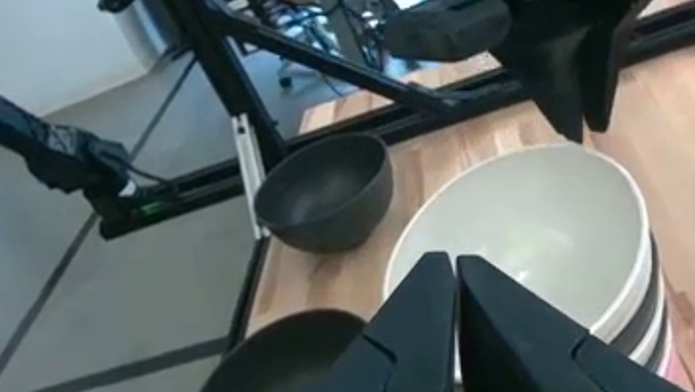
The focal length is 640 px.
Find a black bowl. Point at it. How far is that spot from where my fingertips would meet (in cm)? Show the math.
Where the fingertips would meet: pixel (470, 280), depth: about 10.9 cm
Black bowl: pixel (337, 223), depth: about 61.1 cm
Ahead = object depth - fingertip depth = 61.1 - 10.9 = 50.2 cm
Right of the fingertips: about -7.8 cm
Down from the fingertips: about 3.1 cm
Distance = sqrt(ahead^2 + right^2 + down^2) = sqrt(50.2^2 + (-7.8)^2 + 3.1^2) = 50.9 cm
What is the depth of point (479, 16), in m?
0.268
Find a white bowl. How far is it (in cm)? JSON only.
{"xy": [542, 211], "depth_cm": 39.5}
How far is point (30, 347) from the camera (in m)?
2.450
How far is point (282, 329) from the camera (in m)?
0.494
